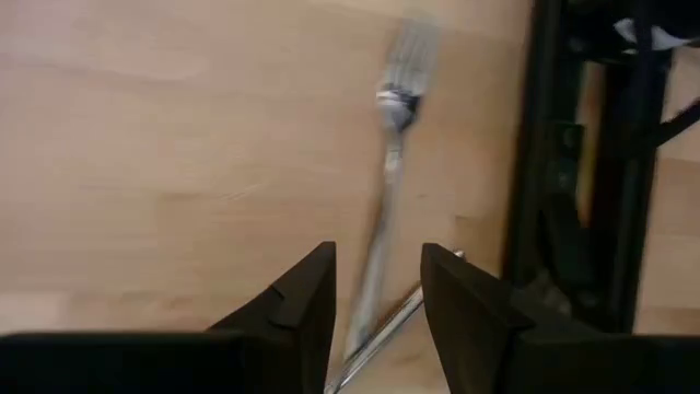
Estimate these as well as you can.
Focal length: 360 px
[request] A guess about which side of the black frame rail at (558, 164) the fork at (391, 186) is on turned out incorrect. Which side was guessed, right or left?
[reply] right
[request] To carry something from the black frame rail at (558, 164) over to the fork at (391, 186), which direction in the camera image does the arm travel, right or left?
[reply] left
